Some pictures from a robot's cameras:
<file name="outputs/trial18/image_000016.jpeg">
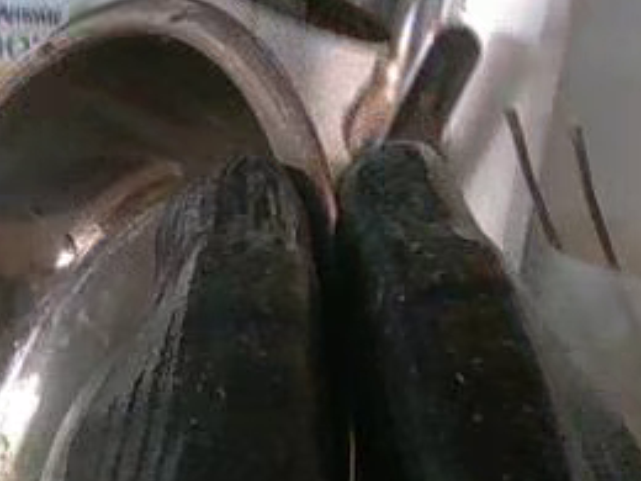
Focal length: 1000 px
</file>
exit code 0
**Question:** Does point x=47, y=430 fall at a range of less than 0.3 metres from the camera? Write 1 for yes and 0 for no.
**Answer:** 1

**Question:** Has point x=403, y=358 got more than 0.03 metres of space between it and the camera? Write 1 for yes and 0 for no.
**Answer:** 1

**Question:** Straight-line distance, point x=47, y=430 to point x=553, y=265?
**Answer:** roughly 0.232 metres

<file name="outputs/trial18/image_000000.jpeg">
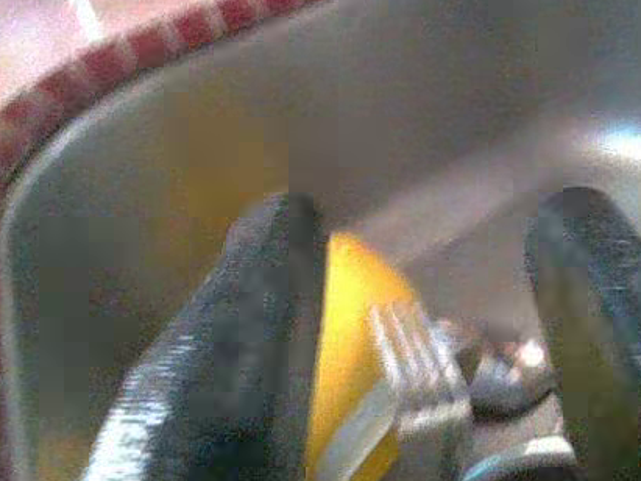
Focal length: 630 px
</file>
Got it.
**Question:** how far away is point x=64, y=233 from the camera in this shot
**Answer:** Somewhere near 0.232 metres.

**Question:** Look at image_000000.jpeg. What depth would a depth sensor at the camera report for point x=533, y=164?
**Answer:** Roughly 0.342 metres.

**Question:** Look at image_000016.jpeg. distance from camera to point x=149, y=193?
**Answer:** 0.184 metres or so.

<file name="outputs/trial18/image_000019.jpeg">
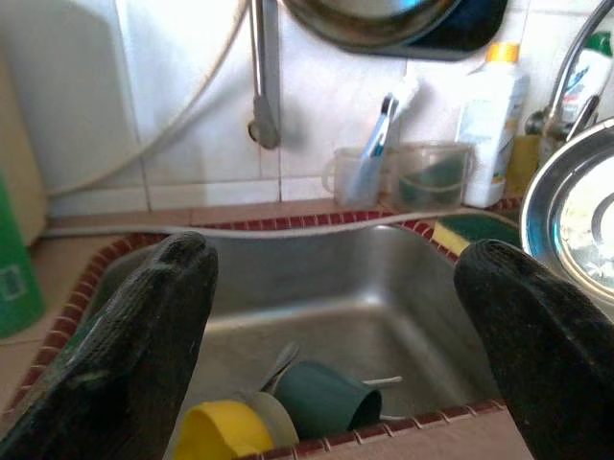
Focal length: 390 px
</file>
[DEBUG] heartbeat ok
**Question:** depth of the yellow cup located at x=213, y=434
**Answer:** That's 0.299 metres.

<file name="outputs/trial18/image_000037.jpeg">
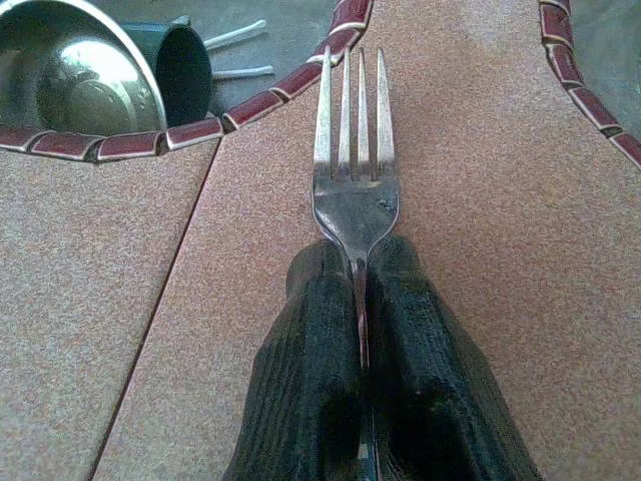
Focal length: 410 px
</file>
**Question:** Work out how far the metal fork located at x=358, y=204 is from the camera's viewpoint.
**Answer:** Looks like 0.114 metres.

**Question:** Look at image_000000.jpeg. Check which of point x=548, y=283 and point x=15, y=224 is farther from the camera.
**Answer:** Point x=15, y=224 lies farther out.

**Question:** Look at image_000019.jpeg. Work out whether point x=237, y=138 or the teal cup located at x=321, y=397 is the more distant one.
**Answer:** That would be point x=237, y=138.

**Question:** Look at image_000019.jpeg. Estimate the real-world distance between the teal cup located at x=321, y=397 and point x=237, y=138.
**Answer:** Somewhere around 0.349 metres.

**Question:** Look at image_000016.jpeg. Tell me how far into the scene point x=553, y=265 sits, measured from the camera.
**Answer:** It's 0.377 metres away.

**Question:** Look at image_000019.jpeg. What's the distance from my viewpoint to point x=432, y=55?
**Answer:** Around 0.548 metres.

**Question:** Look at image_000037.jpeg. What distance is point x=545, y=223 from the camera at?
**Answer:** Depth: 0.110 metres.

